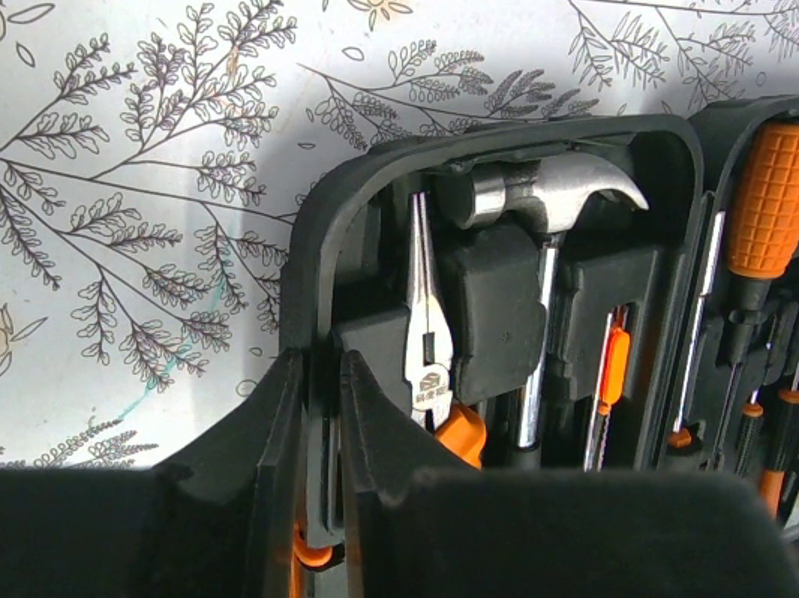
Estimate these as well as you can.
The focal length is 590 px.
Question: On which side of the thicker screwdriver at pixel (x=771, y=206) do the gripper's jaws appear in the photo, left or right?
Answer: left

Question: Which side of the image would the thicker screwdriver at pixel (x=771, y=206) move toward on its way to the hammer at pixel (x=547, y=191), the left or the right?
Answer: left

